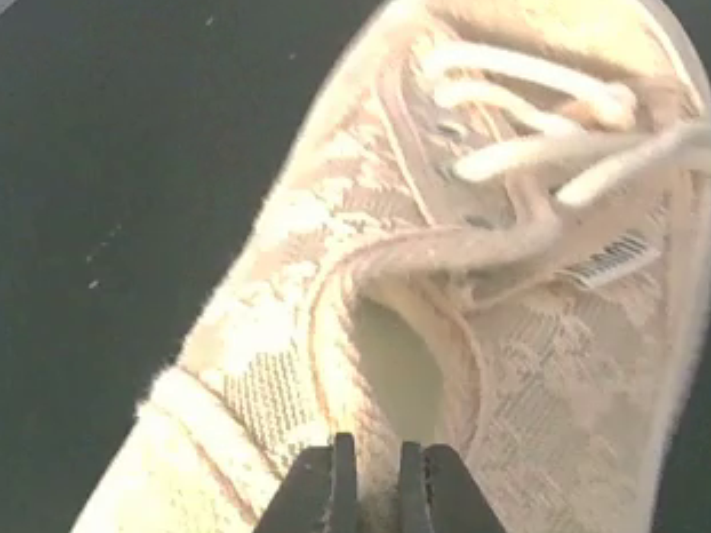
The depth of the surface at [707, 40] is 20.9 in.
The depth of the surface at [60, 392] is 19.8 in.
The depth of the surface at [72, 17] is 27.5 in.
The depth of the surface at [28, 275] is 21.9 in.
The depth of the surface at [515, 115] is 6.3 in.
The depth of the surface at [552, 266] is 5.7 in.
